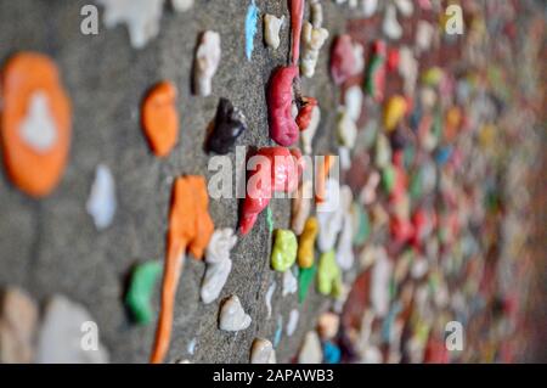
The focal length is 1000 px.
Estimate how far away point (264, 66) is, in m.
0.426
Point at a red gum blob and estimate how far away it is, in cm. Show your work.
Position in the image: (270, 181)
Edges: (240, 228), (293, 150)
Span in pixels = √((293 - 240)² + (228 - 150)²) = 94 px
Physical span ≈ 4.0 cm
Distance = focal length × physical span / span in pixels = 1000 × 4.0 / 94 = 42.6 cm
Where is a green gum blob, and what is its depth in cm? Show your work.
Position in the image: (142, 291)
Edges: (136, 322), (148, 262)
Span in pixels = √((148 - 136)² + (322 - 262)²) = 61 px
Physical span ≈ 2.2 cm
Distance = focal length × physical span / span in pixels = 1000 × 2.2 / 61 = 36.1 cm
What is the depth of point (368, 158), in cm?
56.3
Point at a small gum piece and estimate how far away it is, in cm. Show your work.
Position in the image: (161, 118)
Edges: (161, 156), (162, 82)
Span in pixels = √((162 - 161)² + (156 - 82)²) = 74 px
Physical span ≈ 2.6 cm
Distance = focal length × physical span / span in pixels = 1000 × 2.6 / 74 = 35.1 cm
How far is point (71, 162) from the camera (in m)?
0.322
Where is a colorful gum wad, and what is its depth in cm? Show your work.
Position in the image: (178, 243)
Edges: (156, 363), (197, 178)
Span in pixels = √((197 - 156)² + (363 - 178)²) = 189 px
Physical span ≈ 7.1 cm
Distance = focal length × physical span / span in pixels = 1000 × 7.1 / 189 = 37.6 cm
